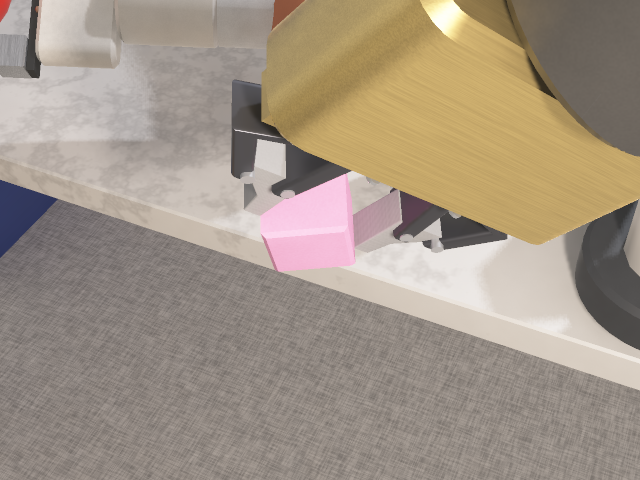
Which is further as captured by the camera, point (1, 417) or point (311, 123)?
point (1, 417)

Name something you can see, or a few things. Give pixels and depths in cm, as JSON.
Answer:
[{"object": "block", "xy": [311, 228], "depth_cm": 28.9}]

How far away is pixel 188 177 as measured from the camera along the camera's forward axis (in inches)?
28.18

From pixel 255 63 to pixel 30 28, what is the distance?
9.46 inches

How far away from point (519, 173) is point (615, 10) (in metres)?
0.067

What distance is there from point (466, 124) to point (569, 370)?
1561 millimetres

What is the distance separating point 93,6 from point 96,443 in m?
1.126

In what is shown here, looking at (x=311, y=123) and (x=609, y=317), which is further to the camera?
(x=609, y=317)

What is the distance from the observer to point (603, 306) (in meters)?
0.585

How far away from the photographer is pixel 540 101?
0.716ft

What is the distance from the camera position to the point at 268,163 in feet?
0.886

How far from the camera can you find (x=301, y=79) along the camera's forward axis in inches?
8.76

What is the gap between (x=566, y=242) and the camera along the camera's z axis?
657 millimetres

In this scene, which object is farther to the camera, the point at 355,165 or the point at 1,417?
the point at 1,417

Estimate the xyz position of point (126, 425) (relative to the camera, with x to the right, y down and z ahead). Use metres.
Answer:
(-0.351, 0.337, 1.629)

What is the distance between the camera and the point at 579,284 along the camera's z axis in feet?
2.010

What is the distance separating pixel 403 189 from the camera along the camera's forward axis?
254 mm

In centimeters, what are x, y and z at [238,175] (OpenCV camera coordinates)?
(-2.4, -1.9, 26.6)
